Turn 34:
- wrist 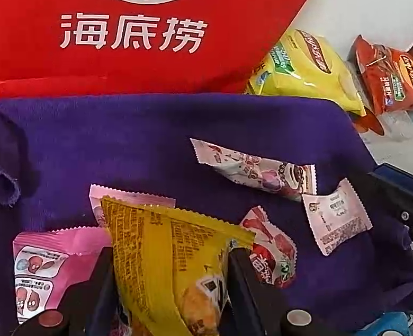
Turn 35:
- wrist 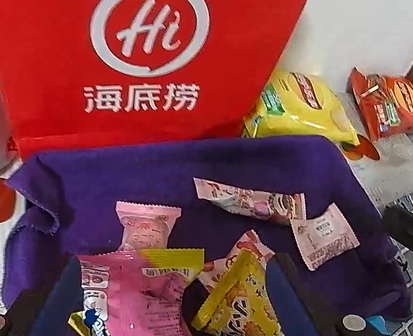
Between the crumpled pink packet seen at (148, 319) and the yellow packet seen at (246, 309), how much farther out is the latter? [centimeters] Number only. 2.8
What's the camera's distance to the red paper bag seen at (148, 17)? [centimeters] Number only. 20.1
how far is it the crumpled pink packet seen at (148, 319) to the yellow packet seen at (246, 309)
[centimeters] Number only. 6.8
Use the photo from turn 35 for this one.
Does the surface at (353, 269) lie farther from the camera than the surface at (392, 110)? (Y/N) N
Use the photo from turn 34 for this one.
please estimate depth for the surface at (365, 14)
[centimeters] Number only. 40.4
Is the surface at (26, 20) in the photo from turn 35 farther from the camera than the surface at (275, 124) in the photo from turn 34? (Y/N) N
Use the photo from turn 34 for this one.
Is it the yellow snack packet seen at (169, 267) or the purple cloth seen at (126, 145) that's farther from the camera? purple cloth
